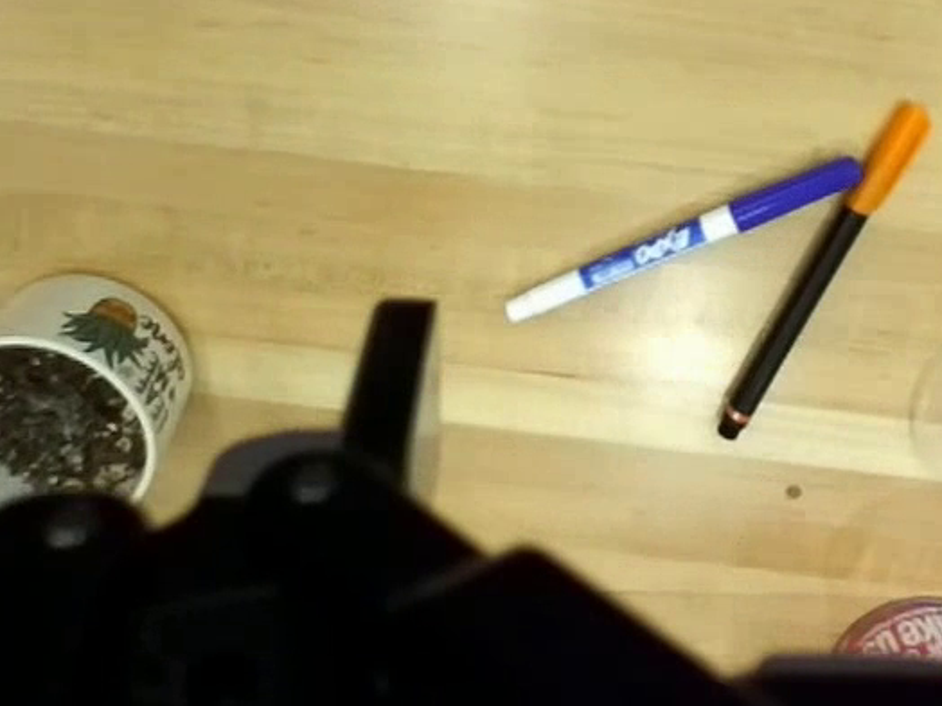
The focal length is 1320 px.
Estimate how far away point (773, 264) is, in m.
0.475
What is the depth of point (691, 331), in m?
0.488
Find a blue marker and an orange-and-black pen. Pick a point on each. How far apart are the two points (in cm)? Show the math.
Blue marker: at (827, 178), depth ≈ 45.2 cm
Orange-and-black pen: at (908, 124), depth ≈ 44.6 cm
Difference across the image ≈ 3.2 cm
Depth difference = 45.2 - 44.6 = 0.6 cm
Straight-line distance = √(difference across the image² + depth difference²) = √(3.2² + 0.6²) = 3.3 cm
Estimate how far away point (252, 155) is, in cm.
46.7
